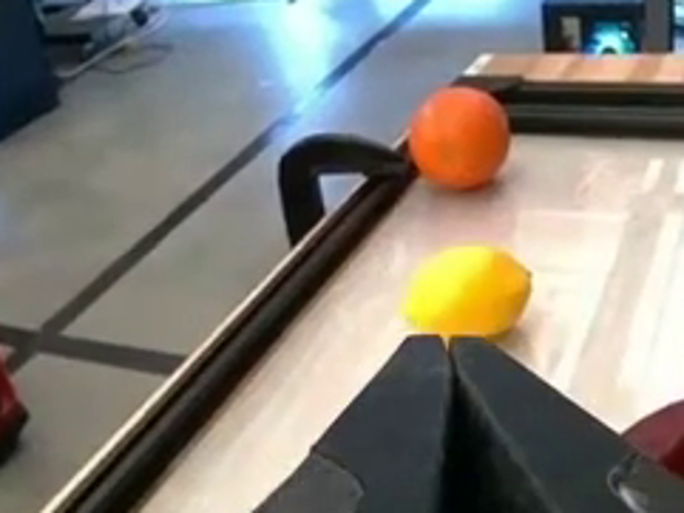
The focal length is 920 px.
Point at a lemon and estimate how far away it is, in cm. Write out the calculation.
Location: (472, 284)
Opposite edges: (407, 291), (529, 291)
Span in the image = 529 - 407 = 122 px
True span ≈ 6.7 cm
Distance = focal length · true span / span in the image = 920 · 6.7 / 122 = 50.5 cm
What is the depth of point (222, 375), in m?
0.518
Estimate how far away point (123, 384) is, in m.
1.986
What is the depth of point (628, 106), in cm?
73.1
